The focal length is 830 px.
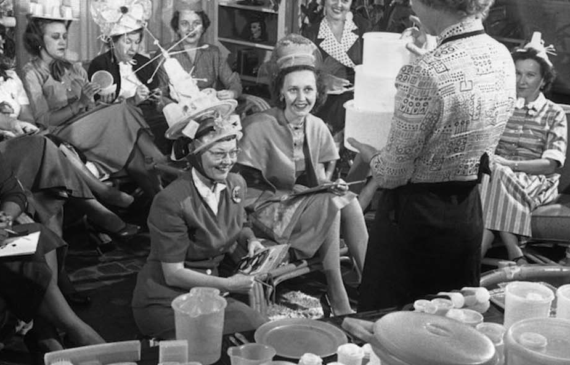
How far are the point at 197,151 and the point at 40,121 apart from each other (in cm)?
205

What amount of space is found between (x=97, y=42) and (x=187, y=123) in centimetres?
333

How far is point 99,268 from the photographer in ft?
15.2

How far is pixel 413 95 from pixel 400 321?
3.51 feet

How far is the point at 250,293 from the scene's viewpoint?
3.38 meters

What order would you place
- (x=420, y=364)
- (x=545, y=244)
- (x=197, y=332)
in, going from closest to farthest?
(x=420, y=364)
(x=197, y=332)
(x=545, y=244)

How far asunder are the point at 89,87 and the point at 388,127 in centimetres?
209

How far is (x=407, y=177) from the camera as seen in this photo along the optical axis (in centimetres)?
261

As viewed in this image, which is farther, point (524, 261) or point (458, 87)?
point (524, 261)

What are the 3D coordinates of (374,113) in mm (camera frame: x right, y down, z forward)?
(411, -314, 3776)

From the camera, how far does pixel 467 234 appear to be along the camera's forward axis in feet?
8.99

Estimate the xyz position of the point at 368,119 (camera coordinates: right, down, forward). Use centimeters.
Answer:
(38, -29, 379)

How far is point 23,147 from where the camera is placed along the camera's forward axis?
427cm

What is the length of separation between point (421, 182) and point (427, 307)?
66 centimetres

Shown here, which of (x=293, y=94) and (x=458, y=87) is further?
(x=293, y=94)

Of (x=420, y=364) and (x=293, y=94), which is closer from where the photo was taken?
(x=420, y=364)

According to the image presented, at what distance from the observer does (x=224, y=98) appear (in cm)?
478

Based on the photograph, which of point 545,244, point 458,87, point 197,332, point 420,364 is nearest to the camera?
point 420,364

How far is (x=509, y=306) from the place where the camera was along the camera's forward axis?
196 centimetres

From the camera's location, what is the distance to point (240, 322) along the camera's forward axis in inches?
109

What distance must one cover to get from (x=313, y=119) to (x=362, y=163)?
422mm

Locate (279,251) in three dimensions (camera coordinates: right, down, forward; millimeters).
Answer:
(-21, 275, 3347)

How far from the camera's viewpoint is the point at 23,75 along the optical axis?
16.4ft
